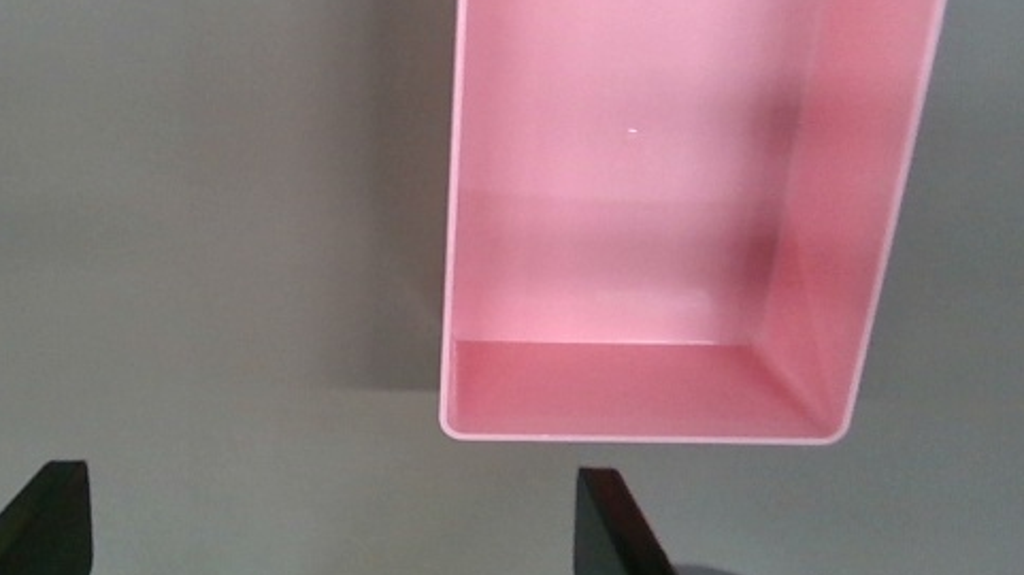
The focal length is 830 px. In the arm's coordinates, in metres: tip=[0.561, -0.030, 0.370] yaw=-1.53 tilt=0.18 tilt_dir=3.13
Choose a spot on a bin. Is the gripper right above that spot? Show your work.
Bin: pixel (873, 137)
Where the gripper would land: (376, 106)
Offset right in the picture ≈ 0.277 m
Offset up in the picture ≈ -0.006 m
Picture right, in the arm's axes = (cos(yaw), sin(yaw)) = (cos(-1.53), sin(-1.53)) = (0.041, -0.999)
Picture up, in the arm's axes = (-sin(yaw), cos(yaw)) = (0.999, 0.041)
Move = offset right × picture right + offset up × picture up = 0.277 × (0.041, -0.999) + (-0.006) × (0.999, 0.041) = (0.005, -0.277) m
Goal = tip + move = (0.561, -0.030) + (0.005, -0.277) = (0.566, -0.307) m
Length of the move = √(0.005² + (-0.277)²) = 0.277 m
Lined up (within 0.02 m)? 0.277 ≥ 0.02, so no
